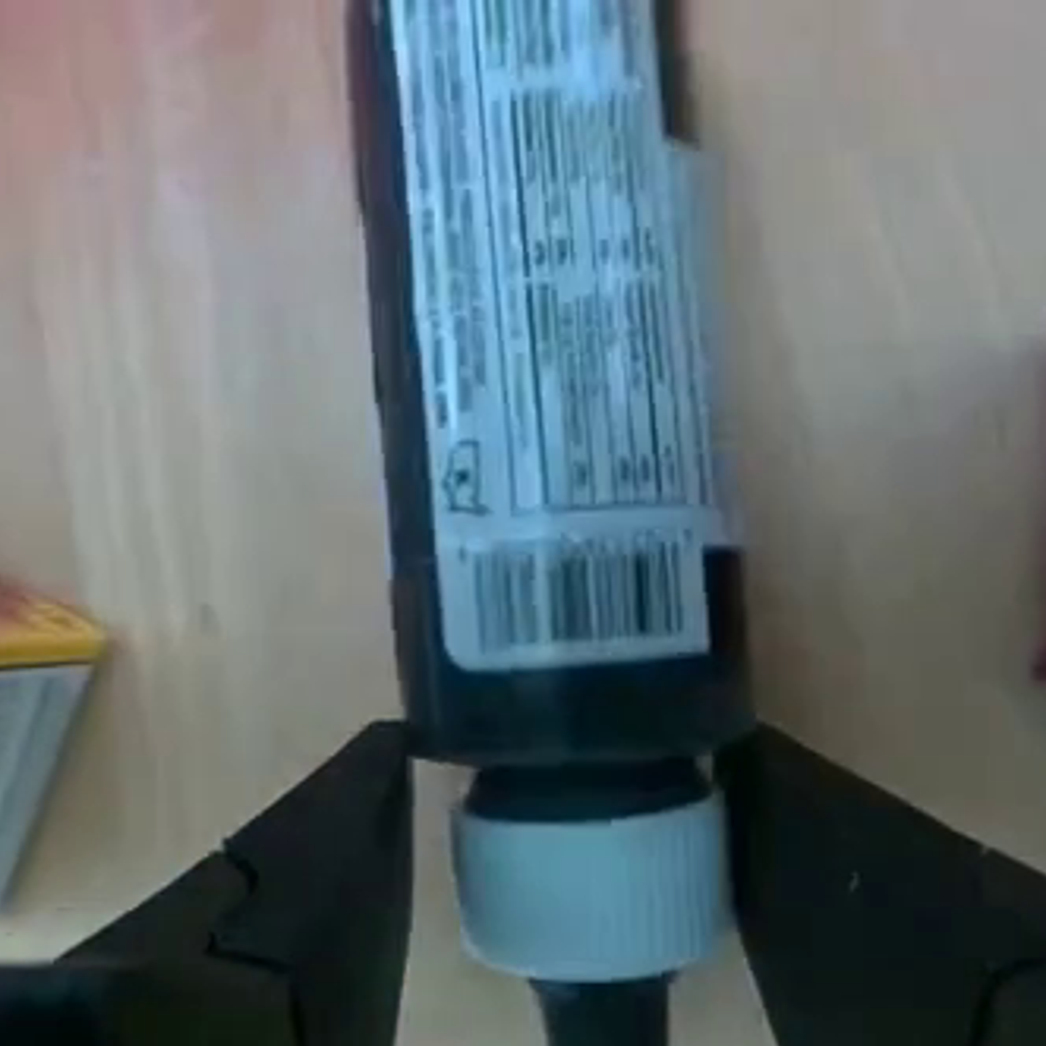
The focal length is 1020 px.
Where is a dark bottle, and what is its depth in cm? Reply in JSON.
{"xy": [552, 379], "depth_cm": 8.7}
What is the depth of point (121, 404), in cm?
13.6
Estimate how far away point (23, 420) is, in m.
0.139
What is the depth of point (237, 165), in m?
0.135
